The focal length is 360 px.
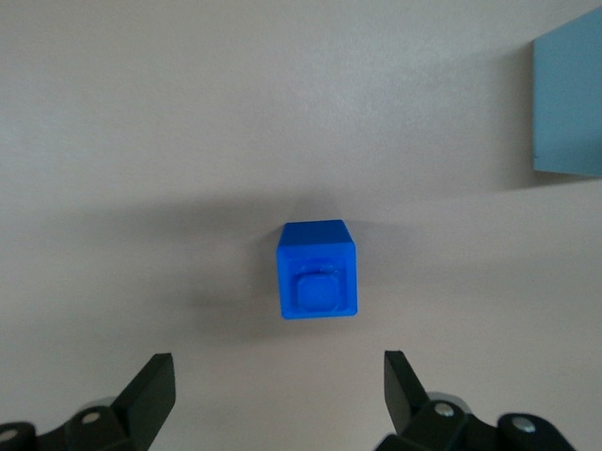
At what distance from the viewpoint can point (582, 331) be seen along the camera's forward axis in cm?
28.7

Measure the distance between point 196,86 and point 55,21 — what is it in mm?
101

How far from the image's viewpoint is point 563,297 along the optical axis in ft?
0.923

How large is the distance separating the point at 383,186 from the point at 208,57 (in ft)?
0.498

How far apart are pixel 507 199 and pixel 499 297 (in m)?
0.077

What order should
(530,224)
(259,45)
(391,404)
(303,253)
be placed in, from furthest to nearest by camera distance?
1. (530,224)
2. (259,45)
3. (303,253)
4. (391,404)

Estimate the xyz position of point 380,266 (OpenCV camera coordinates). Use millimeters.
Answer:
(57, 31, 276)

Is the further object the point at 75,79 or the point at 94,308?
the point at 94,308

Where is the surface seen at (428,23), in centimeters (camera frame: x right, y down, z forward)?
(8.3, -13.8, 24.3)

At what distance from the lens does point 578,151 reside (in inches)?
8.46

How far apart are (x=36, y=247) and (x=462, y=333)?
1.110 feet

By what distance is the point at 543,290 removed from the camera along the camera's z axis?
280mm

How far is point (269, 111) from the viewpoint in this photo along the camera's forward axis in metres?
0.254

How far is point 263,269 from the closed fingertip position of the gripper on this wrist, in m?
0.126

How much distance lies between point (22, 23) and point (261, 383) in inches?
12.31

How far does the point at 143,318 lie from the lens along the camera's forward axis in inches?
11.25

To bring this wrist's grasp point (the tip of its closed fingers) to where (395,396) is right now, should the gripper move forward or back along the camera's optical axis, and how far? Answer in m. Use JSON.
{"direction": "back", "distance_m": 0.034}

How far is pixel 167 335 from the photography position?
11.36 inches

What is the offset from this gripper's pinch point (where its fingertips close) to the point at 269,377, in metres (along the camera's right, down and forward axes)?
(-0.020, 0.071, 0.141)

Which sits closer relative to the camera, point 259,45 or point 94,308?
point 259,45

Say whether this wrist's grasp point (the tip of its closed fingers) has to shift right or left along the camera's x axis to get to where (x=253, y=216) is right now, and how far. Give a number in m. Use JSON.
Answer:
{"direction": "left", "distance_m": 0.029}

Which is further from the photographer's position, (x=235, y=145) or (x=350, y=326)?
(x=350, y=326)

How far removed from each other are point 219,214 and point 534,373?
0.285m

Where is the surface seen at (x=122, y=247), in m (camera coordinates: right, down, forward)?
(-0.139, 0.016, 0.274)

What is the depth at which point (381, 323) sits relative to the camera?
0.286 metres

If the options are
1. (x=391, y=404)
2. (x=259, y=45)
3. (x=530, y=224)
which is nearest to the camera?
(x=391, y=404)

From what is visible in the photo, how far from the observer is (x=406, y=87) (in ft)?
0.823
